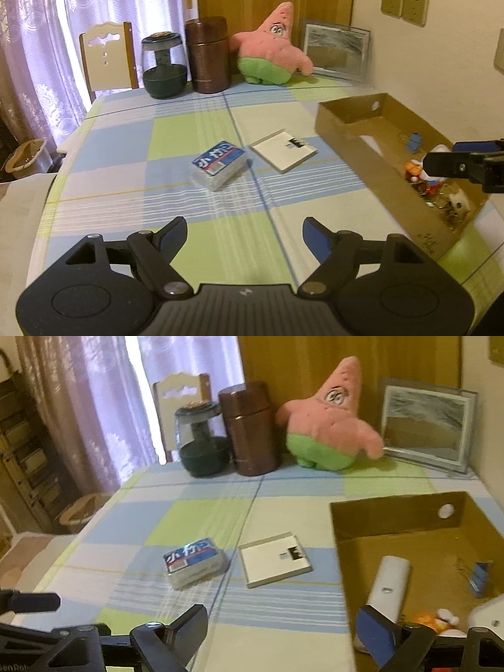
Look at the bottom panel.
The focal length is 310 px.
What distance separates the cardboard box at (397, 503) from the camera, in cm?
40.4 centimeters

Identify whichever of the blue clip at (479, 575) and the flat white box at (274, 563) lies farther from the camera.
the flat white box

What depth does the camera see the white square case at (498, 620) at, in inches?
9.3 inches

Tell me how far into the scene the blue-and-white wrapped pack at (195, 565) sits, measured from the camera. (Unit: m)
0.409 meters

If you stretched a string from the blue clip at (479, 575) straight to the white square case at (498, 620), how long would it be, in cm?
8.0 centimeters

